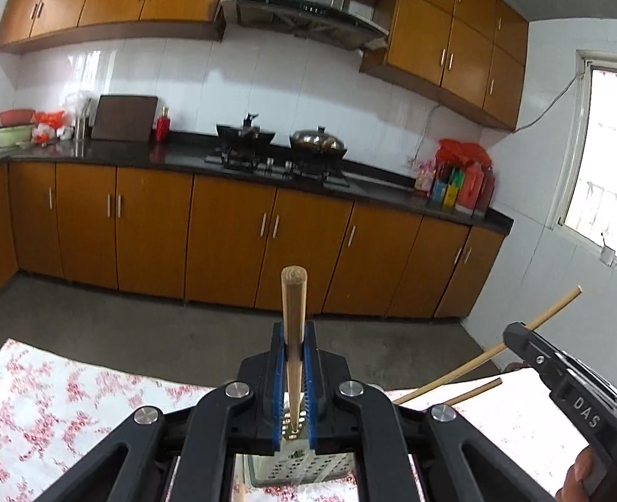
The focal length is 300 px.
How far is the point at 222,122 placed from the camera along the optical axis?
1629mm

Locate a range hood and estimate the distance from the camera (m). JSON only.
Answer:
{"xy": [310, 3], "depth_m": 1.037}

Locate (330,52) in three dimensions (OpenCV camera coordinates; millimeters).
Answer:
(154, -1250, 1566)

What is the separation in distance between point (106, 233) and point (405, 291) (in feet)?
5.537

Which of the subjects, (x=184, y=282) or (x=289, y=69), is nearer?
(x=184, y=282)

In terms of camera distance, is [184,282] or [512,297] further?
[512,297]

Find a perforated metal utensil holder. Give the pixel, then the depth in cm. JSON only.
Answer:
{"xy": [296, 467], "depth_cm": 25.6}

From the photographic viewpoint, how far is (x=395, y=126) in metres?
1.843

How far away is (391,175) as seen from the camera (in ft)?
6.466

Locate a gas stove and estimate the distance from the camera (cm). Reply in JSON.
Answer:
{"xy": [276, 164], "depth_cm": 144.9}

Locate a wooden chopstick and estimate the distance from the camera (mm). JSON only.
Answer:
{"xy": [293, 325], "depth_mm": 108}

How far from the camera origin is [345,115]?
1.757 m

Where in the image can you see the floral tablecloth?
[31, 407]

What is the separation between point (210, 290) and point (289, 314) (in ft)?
4.798

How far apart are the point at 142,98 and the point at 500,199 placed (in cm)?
246.1

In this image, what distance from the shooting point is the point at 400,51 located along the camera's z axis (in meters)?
1.296

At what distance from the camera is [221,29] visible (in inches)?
50.78

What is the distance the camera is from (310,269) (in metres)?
1.521

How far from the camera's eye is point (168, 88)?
4.802ft

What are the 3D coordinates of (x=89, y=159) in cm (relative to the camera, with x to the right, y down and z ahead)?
(-100.9, -43.4, 104.8)

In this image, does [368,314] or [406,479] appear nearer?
[406,479]

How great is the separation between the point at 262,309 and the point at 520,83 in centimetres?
235.7
